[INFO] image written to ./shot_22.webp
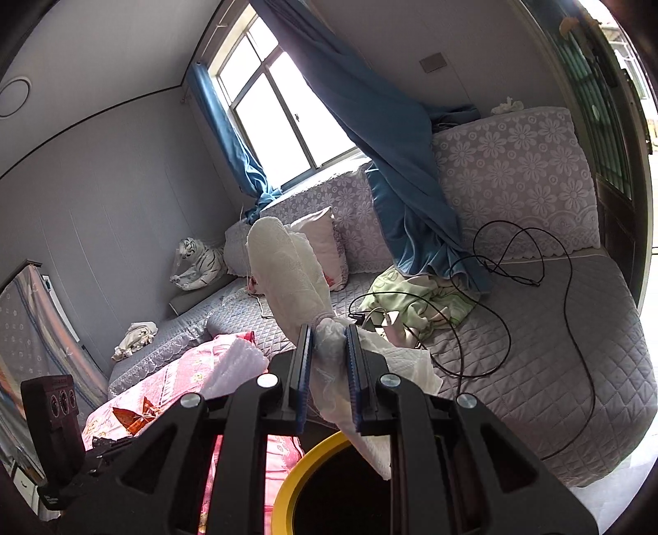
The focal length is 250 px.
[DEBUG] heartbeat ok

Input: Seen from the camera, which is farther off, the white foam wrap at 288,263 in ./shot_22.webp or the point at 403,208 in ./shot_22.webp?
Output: point at 403,208 in ./shot_22.webp
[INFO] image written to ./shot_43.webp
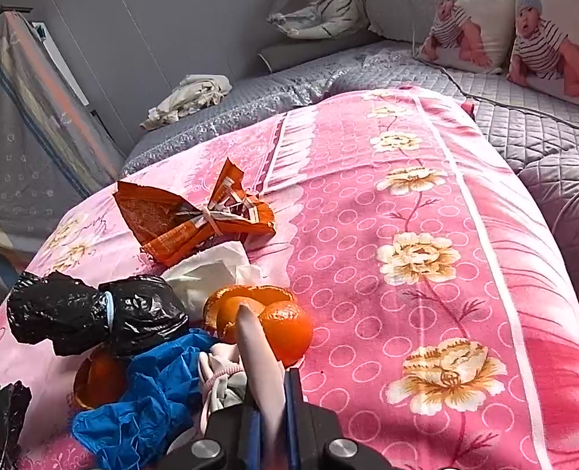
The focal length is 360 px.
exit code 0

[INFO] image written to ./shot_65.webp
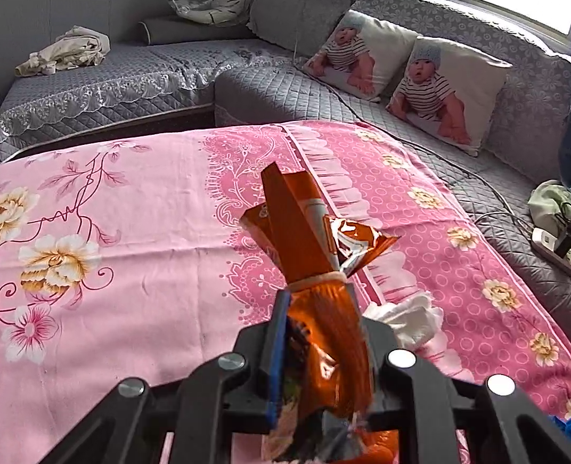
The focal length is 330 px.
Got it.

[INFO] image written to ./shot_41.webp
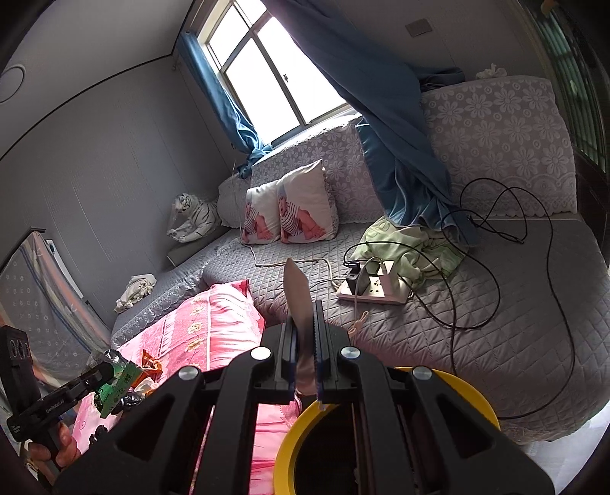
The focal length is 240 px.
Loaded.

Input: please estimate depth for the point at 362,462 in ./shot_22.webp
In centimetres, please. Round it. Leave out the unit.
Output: 28
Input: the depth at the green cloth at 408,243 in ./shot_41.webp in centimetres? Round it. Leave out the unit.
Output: 59
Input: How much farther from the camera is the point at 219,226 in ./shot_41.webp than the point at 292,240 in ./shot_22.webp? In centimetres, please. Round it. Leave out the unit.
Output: 220
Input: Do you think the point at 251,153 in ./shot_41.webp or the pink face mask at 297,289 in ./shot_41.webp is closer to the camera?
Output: pink face mask at 297,289 in ./shot_41.webp
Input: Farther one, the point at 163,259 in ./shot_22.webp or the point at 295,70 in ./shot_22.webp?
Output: point at 163,259 in ./shot_22.webp
